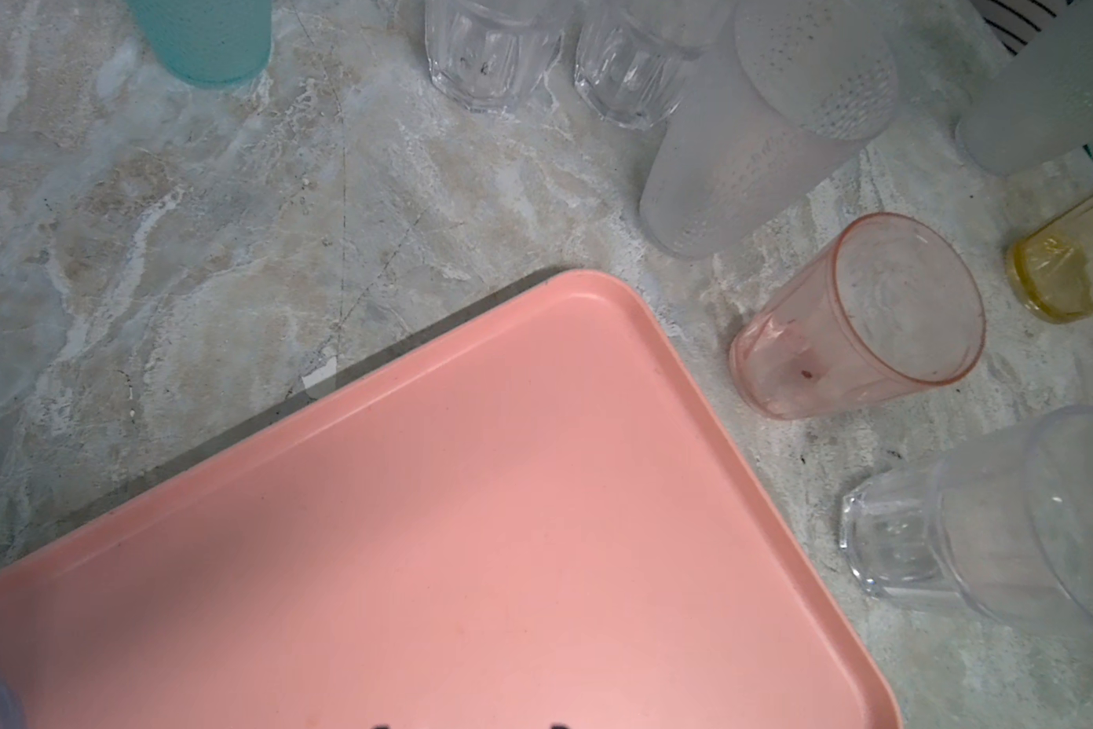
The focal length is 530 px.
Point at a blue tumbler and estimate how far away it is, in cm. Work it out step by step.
Position in the image: (200, 8)
Edge pixels: (139, 25), (270, 25)
Span in the image = 270 − 139 = 131 px
True span ≈ 5.8 cm
Depth = focal length × true span ÷ span in the image = 530 × 5.8 ÷ 131 = 23.5 cm
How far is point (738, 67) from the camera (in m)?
0.204
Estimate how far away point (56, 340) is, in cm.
22.8
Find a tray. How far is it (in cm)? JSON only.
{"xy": [498, 551], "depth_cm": 24.0}
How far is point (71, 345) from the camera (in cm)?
22.8
